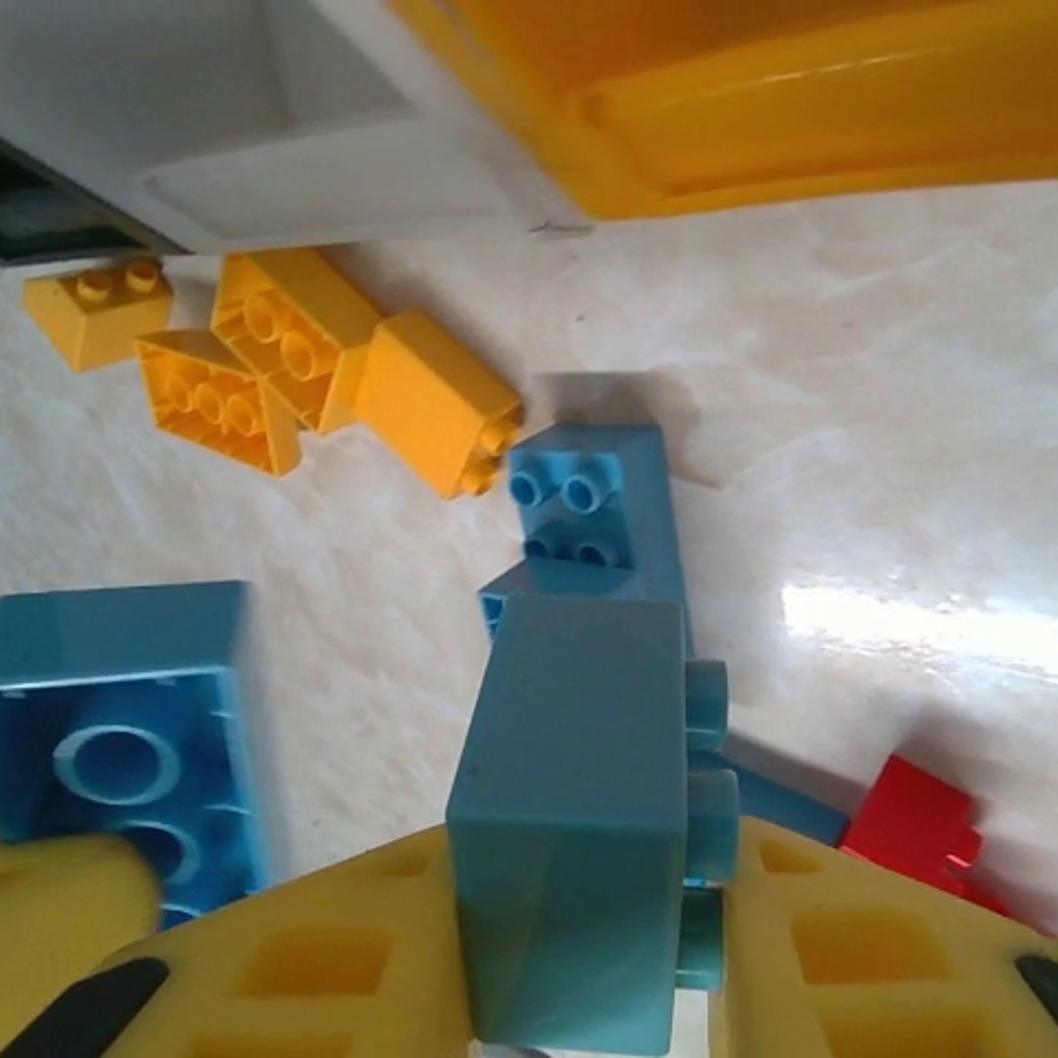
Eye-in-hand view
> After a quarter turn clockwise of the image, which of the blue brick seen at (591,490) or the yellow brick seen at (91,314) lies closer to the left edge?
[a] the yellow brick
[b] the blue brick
[b] the blue brick
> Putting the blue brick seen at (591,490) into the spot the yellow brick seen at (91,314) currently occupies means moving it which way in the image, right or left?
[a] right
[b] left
[b] left
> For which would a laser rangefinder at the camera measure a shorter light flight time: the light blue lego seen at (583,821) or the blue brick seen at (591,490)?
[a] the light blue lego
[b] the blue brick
[a] the light blue lego
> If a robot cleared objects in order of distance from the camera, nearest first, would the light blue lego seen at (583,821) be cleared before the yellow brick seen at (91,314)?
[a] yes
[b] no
[a] yes
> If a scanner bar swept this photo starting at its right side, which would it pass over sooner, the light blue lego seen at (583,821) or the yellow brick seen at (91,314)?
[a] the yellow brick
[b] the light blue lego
[b] the light blue lego
